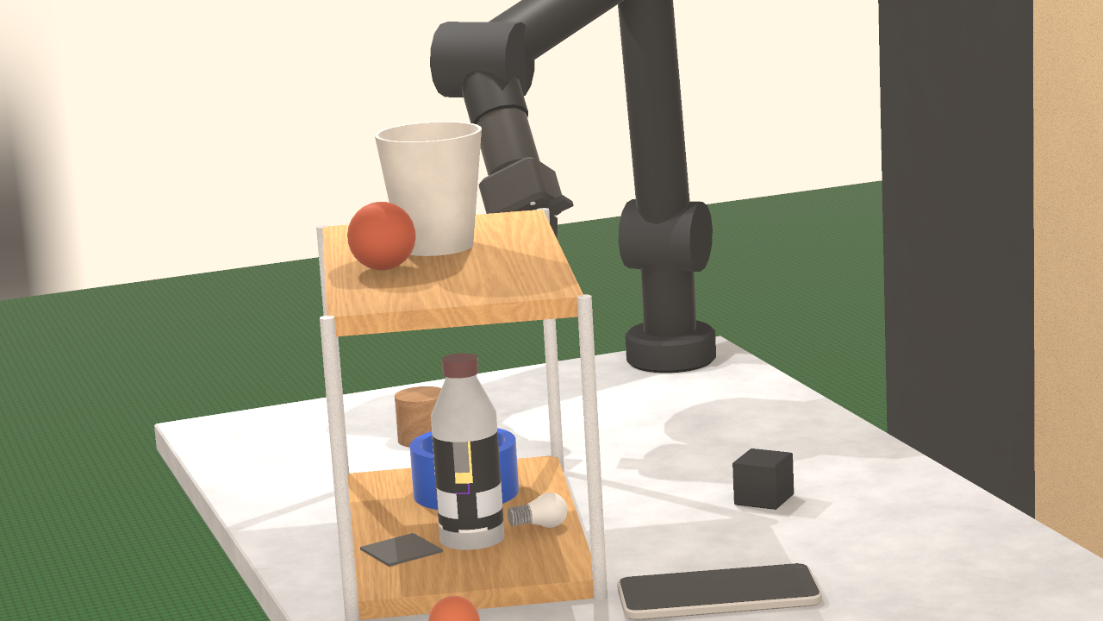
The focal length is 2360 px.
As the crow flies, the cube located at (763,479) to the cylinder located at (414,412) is 0.39 m.
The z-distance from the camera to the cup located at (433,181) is 1.98 m.
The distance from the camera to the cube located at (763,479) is 2.08 m.
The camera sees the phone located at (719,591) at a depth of 1.88 m.
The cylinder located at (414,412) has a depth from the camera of 2.30 m.
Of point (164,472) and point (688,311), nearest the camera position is point (688,311).
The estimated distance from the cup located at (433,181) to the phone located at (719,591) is 0.42 m.
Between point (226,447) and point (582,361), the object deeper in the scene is point (226,447).
